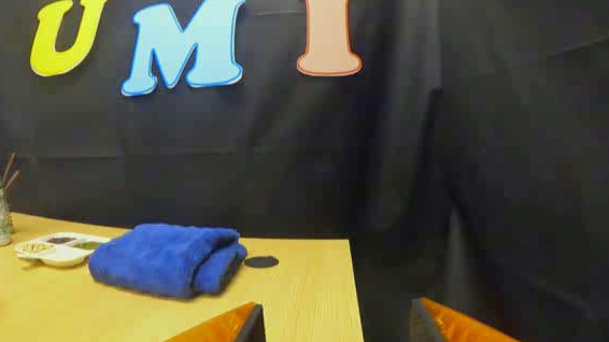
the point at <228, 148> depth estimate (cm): 67.6
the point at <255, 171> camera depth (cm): 67.6
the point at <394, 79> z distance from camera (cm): 65.5
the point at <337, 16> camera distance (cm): 65.1
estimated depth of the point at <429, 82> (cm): 65.5
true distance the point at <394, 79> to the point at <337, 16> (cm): 19.0
